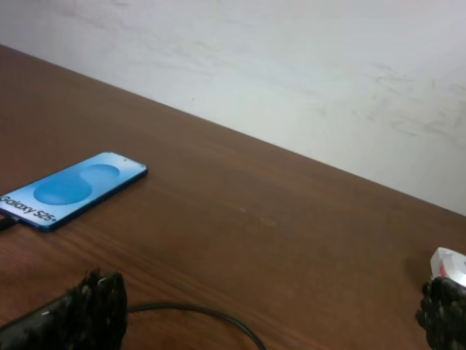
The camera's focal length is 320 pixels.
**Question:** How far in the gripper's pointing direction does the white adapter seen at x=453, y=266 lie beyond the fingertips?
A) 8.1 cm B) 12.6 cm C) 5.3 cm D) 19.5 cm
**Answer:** D

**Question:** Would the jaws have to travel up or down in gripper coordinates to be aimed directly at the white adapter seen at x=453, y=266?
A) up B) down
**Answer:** B

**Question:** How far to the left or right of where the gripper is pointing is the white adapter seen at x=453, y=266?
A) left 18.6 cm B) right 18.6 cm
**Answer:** B

